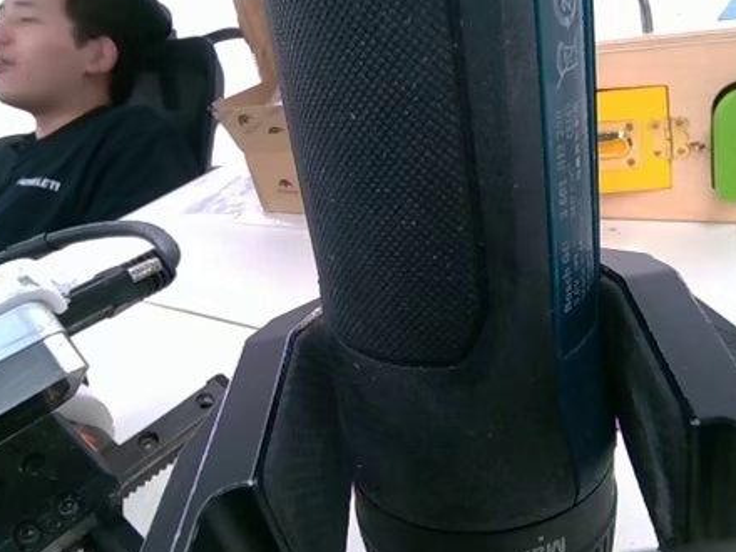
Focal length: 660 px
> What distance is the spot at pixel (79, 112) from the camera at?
105.5 cm
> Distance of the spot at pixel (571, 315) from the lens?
7.2 cm
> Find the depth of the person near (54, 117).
105.3 cm
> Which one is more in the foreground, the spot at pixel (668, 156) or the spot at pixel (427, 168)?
the spot at pixel (427, 168)
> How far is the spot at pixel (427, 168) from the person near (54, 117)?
113.4 cm
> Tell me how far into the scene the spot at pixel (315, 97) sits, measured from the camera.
6.8 cm
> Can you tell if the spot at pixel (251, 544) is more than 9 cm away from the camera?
no
